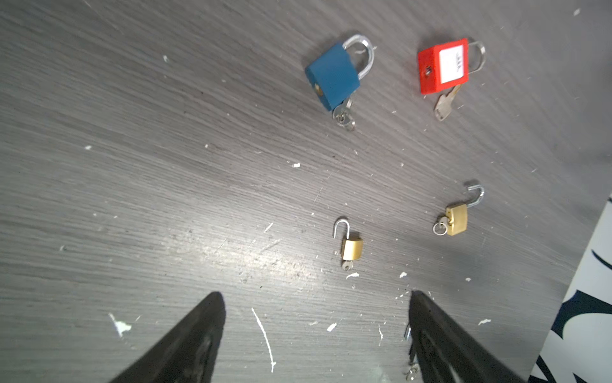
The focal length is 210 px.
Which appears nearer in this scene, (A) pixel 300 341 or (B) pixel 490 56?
(A) pixel 300 341

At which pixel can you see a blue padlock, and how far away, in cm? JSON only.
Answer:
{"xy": [332, 76], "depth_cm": 17.4}

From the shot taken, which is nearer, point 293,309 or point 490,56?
point 293,309

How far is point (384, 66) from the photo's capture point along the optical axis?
0.674 feet

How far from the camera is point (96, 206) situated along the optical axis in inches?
5.69

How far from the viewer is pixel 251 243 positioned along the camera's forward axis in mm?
190

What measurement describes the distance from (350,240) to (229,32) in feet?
0.65

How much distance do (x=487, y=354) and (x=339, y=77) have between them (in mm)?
174

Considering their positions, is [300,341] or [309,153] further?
[300,341]

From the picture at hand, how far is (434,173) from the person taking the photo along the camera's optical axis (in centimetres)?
25.8

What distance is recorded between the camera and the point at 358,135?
0.686 ft

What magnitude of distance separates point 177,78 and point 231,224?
0.357 feet

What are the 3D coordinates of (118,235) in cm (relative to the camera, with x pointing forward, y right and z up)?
(15.2, -14.0, -3.5)

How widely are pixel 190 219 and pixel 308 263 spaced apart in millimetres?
114

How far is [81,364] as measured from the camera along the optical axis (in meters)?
0.16

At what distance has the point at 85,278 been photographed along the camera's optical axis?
0.15 metres

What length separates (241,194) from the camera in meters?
0.18

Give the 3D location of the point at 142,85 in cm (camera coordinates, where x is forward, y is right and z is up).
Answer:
(14.2, -11.4, 6.0)
